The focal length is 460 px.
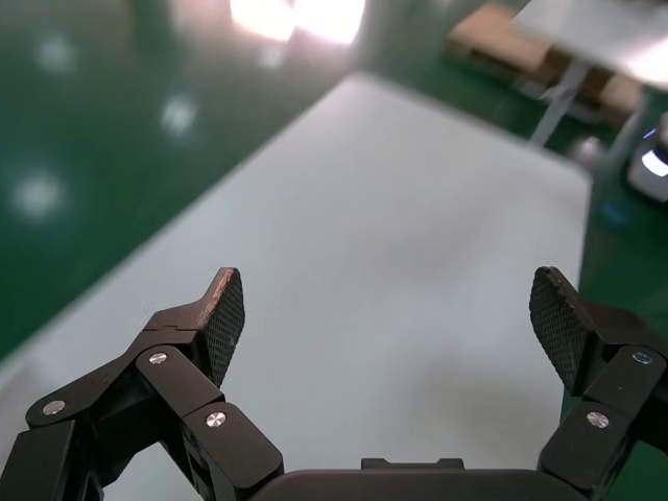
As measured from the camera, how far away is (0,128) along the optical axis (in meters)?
0.638

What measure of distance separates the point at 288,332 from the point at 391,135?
1.486 feet

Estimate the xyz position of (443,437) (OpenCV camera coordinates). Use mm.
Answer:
(127, 219, 522)

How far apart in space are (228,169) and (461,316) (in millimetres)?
406

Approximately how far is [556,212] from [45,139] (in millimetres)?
829

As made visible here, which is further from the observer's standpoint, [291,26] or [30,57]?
[291,26]

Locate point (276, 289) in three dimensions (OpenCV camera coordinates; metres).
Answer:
(-0.075, 0.051, 0.594)

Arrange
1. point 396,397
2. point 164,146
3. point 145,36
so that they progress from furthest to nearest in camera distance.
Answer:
1. point 145,36
2. point 164,146
3. point 396,397

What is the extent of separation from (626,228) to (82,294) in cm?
88.0

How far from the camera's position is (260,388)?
514mm

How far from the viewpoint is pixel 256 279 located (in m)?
0.596

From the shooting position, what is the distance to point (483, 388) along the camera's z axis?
1.865 feet

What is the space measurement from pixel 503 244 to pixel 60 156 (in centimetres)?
67.0

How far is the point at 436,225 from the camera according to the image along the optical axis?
72.2 centimetres

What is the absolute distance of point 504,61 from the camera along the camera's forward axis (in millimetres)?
1071

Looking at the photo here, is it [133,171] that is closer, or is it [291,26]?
[133,171]

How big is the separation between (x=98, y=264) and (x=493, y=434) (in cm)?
51.6

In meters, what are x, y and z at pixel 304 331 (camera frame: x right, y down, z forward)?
(-0.037, 0.101, 0.567)

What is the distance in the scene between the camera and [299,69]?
90.4 centimetres

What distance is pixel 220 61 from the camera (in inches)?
33.78

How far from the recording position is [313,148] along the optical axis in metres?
0.768

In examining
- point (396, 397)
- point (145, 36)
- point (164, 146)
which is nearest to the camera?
point (396, 397)

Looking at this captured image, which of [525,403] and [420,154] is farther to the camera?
[420,154]
